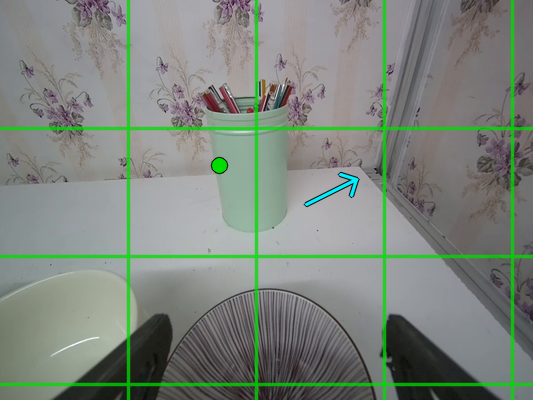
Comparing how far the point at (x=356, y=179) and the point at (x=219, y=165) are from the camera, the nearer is the point at (x=219, y=165).
